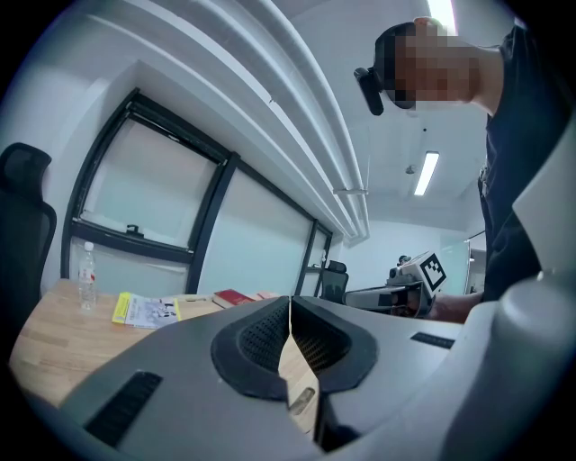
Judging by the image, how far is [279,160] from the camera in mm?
1131

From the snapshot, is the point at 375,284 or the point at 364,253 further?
the point at 364,253

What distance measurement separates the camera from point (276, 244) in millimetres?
1747

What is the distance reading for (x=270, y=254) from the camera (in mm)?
1678

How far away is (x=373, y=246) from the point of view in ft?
9.533

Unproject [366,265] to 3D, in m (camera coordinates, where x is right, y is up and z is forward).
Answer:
(1.824, -0.839, 2.863)

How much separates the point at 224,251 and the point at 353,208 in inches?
78.18

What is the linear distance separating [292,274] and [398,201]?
3148 millimetres

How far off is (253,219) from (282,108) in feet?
3.384

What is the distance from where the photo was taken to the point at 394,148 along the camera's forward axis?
1.645 metres

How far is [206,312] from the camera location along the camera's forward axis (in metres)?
0.542

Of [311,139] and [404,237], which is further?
[404,237]

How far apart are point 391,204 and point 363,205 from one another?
178.3 cm

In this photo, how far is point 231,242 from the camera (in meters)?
1.244

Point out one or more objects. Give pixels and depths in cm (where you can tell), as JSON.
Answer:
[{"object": "red book", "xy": [236, 297], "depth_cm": 72.7}, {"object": "water bottle", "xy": [85, 277]}, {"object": "yellow booklet", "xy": [149, 311]}]

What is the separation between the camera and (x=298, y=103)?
0.701 metres

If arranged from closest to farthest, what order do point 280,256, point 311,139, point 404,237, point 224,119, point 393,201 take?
1. point 224,119
2. point 311,139
3. point 280,256
4. point 404,237
5. point 393,201

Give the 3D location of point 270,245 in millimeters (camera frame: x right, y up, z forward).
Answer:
(-223, -199, 1660)
